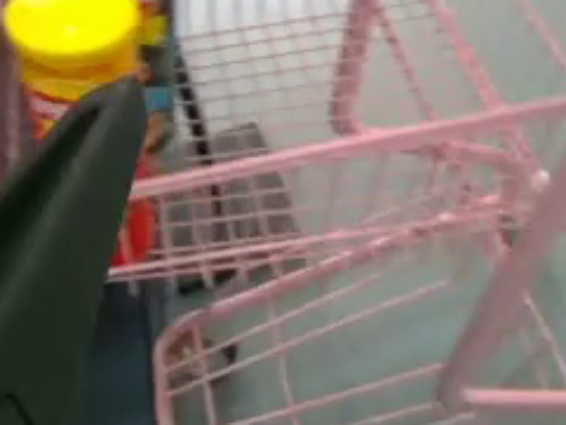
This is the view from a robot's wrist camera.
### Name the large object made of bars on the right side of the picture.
a pink shopping cart

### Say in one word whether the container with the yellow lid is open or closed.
closed

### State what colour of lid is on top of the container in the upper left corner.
a yellow lid

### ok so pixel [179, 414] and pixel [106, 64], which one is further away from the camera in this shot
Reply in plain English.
From the camera's viewpoint, the farther of pixel [179, 414] and pixel [106, 64] is pixel [179, 414].

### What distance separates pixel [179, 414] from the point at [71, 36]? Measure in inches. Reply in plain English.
In the real scene, pixel [179, 414] and the point at [71, 36] are separated by 29.9 inches, point to point.

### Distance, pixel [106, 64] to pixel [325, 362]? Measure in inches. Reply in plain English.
The actual distance between pixel [106, 64] and pixel [325, 362] is close to 30.9 inches.

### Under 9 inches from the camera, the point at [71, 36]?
No.

